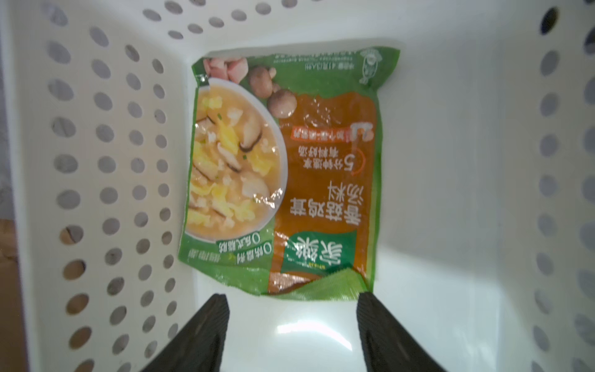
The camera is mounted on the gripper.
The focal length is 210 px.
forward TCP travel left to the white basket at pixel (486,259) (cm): 2.0
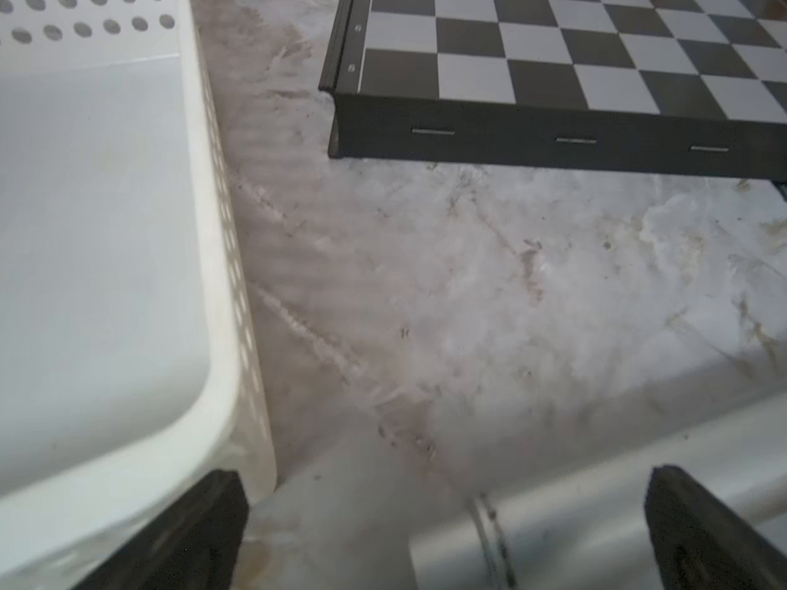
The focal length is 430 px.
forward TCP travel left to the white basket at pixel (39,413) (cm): 4.5
